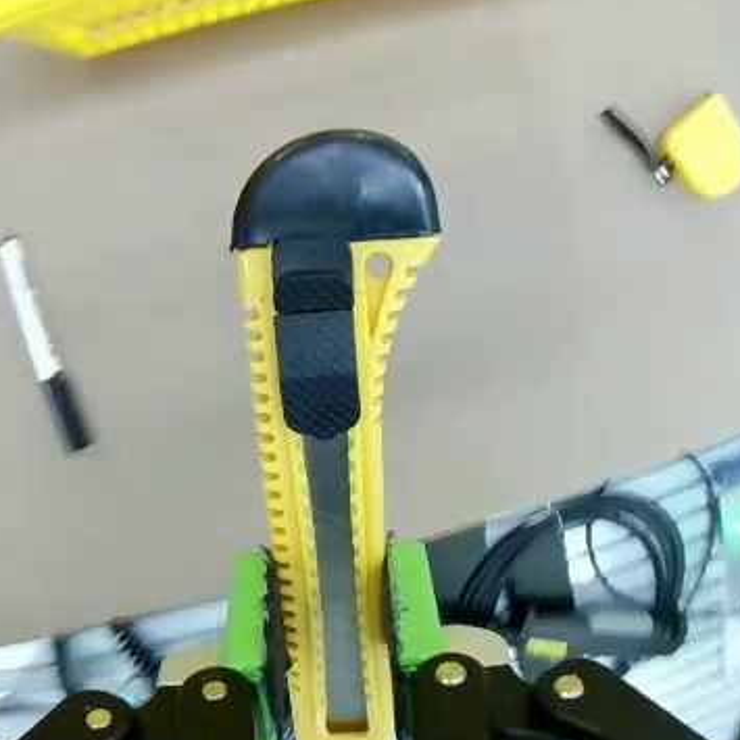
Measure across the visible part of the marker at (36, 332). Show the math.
Actual size ≈ 13.7 cm
Edge pixels: (2, 240), (79, 449)
Apparent size = √((79 - 2)² + (449 - 240)²) = 223 px
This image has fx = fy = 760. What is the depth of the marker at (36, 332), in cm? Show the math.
Depth = focal length × actual size / apparent size = 760 × 13.7 / 223 = 46.7 cm
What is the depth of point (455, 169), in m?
0.439
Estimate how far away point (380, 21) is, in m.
0.423
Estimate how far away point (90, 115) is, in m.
0.426
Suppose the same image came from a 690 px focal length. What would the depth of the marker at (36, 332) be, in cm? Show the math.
Depth = focal length × actual size / apparent size = 690 × 13.7 / 223 = 42.4 cm
